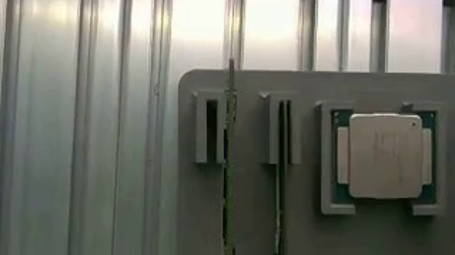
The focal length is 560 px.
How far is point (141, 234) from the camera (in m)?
0.300
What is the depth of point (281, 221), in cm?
29.1
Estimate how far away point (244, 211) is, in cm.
29.5
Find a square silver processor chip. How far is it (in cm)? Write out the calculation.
Pixel: (387, 141)
Opposite edges: (386, 114), (386, 198)
Apparent span = 198 - 114 = 84 px
Real span ≈ 4.3 cm
Distance = focal length · real span / apparent span = 560 · 4.3 / 84 = 28.7 cm
